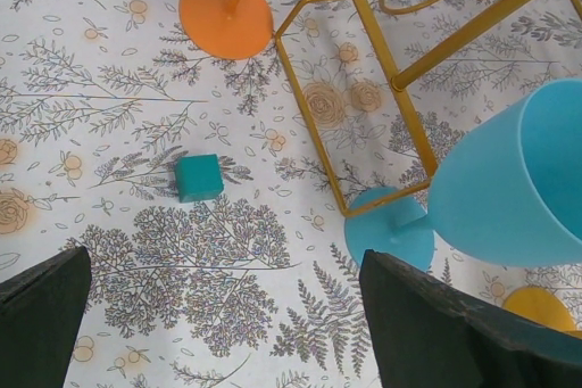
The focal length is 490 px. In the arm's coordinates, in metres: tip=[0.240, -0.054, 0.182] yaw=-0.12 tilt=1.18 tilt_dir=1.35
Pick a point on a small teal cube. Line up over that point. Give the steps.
Small teal cube: pixel (196, 168)
Going straight down, the gripper lands at: (156, 307)
Gap right in the image: about 0.018 m
Gap up in the image: about 0.086 m
Image right, in the arm's axes = (cos(yaw), sin(yaw)) = (cos(-0.12), sin(-0.12)) = (0.993, -0.120)
Image up, in the arm's axes = (-sin(yaw), cos(yaw)) = (0.120, 0.993)
Move = gap right * image right + gap up * image up = 0.018 * (0.993, -0.120) + 0.086 * (0.120, 0.993) = (0.028, 0.083) m
New position = tip + move = (0.240, -0.054) + (0.028, 0.083) = (0.268, 0.029) m
Distance to move = sqrt(0.028^2 + 0.083^2) = 0.088 m
Lined up to begin with (within 0.02 m)? 0.088 >= 0.02, so no
